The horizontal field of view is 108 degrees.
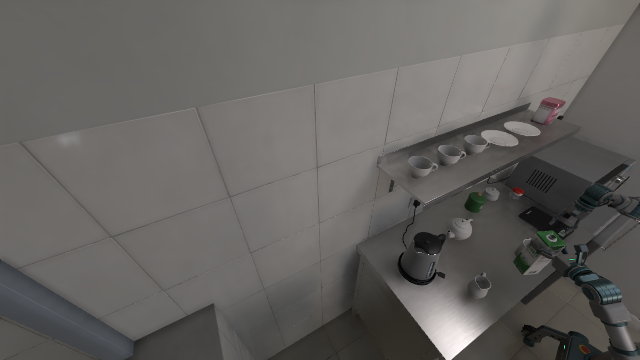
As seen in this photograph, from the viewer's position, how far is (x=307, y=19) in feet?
1.77

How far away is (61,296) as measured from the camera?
636 millimetres

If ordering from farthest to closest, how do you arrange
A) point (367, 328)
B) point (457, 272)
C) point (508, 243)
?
point (367, 328), point (508, 243), point (457, 272)

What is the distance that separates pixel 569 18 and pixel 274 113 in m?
1.42

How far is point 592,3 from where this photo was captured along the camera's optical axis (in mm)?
1069

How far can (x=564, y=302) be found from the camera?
74.25 inches

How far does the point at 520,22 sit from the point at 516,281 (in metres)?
1.13

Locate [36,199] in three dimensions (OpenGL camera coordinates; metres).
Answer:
(-0.592, -0.041, -0.488)

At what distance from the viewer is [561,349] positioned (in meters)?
1.38

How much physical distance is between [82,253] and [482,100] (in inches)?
61.16

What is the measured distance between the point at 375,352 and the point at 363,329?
0.519 ft

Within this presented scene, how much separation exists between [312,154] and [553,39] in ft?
4.21

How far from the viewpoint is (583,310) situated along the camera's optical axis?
1838 millimetres

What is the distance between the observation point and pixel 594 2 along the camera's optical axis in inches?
42.23

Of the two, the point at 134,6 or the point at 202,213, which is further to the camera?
the point at 202,213

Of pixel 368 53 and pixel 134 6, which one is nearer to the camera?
pixel 134 6

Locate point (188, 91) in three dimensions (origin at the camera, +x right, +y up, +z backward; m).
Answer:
(-0.286, 0.193, -0.508)

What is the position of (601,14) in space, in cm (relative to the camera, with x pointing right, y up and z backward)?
(140.2, 82.4, -116.3)

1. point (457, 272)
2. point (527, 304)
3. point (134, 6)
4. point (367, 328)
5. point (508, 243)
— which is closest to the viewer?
point (134, 6)

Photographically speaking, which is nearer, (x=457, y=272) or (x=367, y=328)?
(x=457, y=272)

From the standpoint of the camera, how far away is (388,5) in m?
0.61

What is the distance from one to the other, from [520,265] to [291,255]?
1.01 m

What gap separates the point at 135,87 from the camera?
46.2 centimetres
